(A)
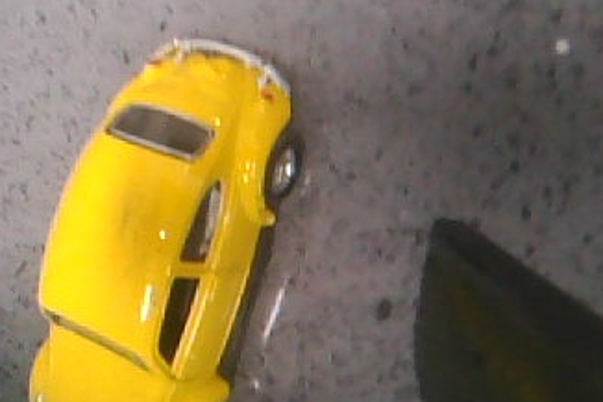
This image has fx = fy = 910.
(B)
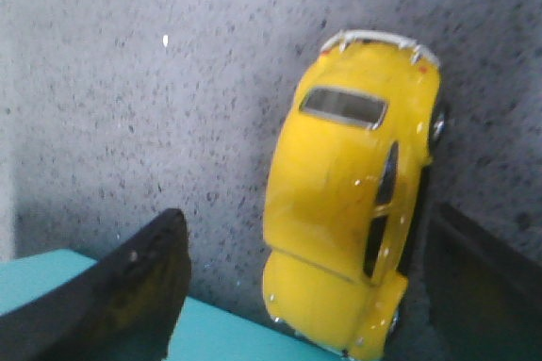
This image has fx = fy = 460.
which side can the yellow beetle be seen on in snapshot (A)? left
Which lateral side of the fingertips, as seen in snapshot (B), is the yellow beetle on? right
